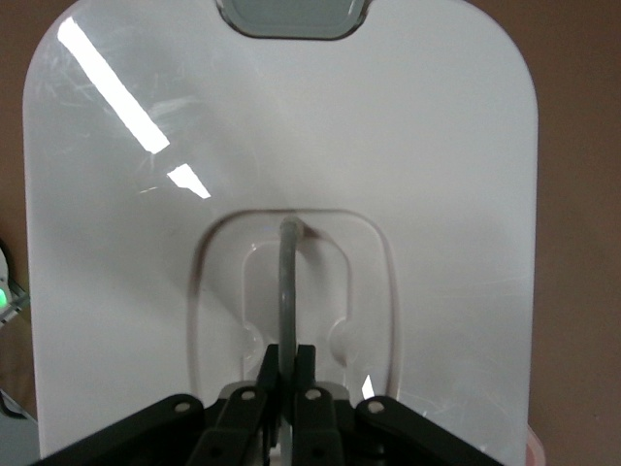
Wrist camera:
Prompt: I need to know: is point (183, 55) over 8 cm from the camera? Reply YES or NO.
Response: YES

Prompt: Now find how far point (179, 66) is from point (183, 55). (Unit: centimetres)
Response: ~0.5 cm

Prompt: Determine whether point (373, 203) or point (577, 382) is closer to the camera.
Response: point (373, 203)

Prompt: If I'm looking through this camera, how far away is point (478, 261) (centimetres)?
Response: ~16.9 cm

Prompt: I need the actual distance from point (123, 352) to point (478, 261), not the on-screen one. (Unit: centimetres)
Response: ~16.1 cm

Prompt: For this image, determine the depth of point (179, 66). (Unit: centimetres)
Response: ~15.2 cm

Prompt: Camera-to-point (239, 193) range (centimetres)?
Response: ~16.3 cm

